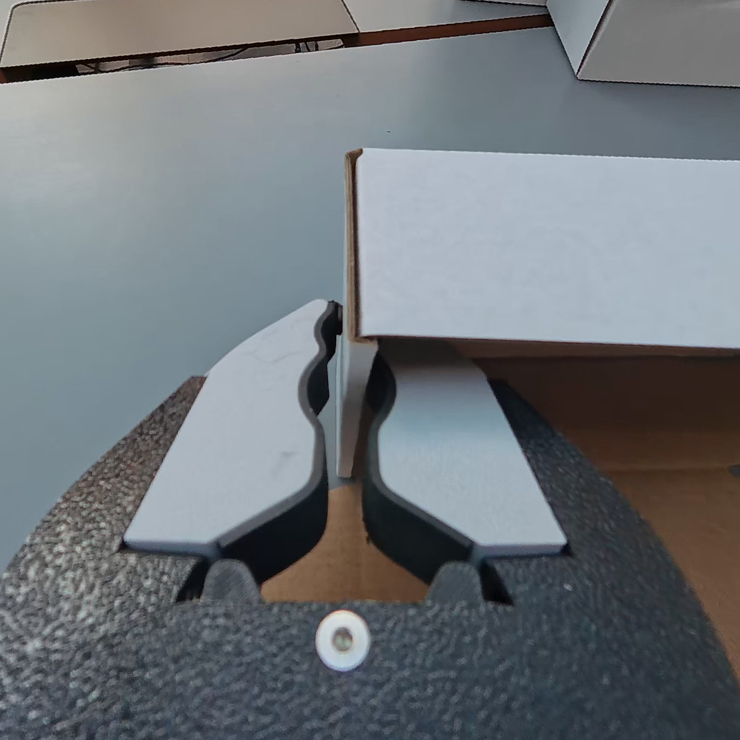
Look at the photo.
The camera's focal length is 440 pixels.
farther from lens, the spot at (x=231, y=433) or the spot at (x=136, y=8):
the spot at (x=136, y=8)
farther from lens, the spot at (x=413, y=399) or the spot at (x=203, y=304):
the spot at (x=203, y=304)
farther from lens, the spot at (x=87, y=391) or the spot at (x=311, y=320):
the spot at (x=87, y=391)
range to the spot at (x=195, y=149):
9.7 inches
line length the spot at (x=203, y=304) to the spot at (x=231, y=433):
5.3 inches
